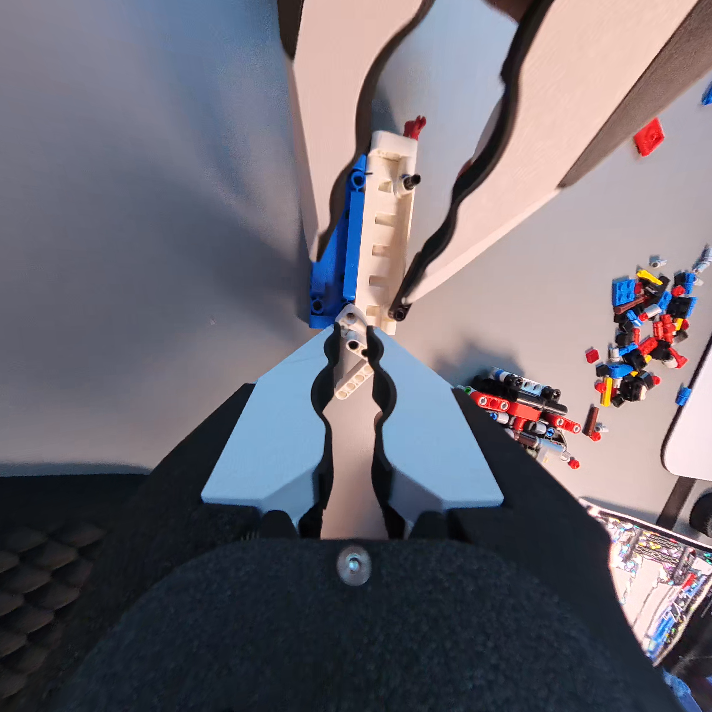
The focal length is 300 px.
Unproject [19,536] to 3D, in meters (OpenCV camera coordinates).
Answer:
(-0.151, 0.081, 0.134)

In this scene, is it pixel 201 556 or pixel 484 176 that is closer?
pixel 201 556

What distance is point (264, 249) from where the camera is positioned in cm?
15.4

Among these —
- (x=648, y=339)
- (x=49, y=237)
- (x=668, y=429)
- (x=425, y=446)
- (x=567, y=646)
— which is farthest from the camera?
(x=668, y=429)

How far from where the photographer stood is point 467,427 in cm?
8.0

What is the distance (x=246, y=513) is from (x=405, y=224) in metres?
0.15

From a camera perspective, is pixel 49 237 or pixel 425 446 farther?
pixel 49 237

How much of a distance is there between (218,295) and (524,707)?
16.5 centimetres

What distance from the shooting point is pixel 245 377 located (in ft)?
0.54

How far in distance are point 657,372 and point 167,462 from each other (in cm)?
34.5

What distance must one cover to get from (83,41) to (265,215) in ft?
0.30

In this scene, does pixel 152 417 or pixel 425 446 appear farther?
pixel 152 417

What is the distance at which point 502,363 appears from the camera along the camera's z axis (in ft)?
0.68

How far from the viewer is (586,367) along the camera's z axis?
22.7 cm

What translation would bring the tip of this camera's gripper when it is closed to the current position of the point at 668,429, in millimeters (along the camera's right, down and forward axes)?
(281, 81, 116)

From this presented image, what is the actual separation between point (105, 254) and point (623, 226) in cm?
31.3

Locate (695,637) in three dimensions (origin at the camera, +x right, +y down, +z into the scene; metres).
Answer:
(0.352, 0.293, 0.310)

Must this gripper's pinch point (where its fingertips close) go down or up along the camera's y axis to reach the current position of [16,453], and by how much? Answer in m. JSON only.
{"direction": "down", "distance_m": 0.061}

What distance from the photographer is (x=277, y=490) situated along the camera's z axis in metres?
0.07

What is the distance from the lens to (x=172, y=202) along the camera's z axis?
140mm

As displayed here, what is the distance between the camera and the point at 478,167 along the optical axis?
8.8 centimetres

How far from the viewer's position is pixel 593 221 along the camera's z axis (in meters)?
0.20

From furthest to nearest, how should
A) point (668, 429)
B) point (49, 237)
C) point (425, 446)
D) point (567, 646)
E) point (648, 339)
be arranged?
point (668, 429), point (648, 339), point (49, 237), point (425, 446), point (567, 646)

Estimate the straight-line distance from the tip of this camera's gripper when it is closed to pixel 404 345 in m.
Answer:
0.05

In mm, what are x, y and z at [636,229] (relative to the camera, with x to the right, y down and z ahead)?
(199, -89, 212)

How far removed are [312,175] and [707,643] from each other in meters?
0.55

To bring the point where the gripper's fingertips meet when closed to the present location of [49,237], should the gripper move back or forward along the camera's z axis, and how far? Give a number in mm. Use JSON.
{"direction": "back", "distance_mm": 22}
